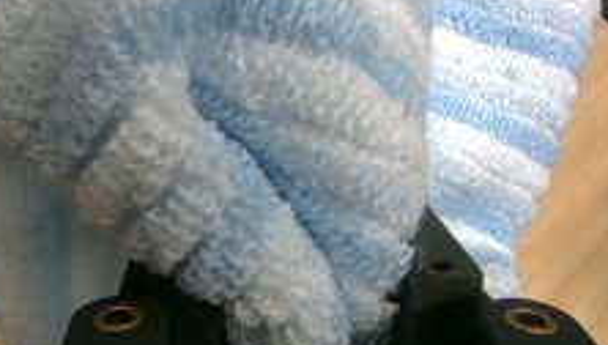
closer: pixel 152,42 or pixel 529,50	pixel 152,42
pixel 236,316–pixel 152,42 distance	35 mm
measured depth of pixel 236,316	73 mm
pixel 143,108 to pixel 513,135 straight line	82 mm
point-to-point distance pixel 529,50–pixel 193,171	87 mm
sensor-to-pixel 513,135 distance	124 mm
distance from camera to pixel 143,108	69 mm
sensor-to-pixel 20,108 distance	69 mm
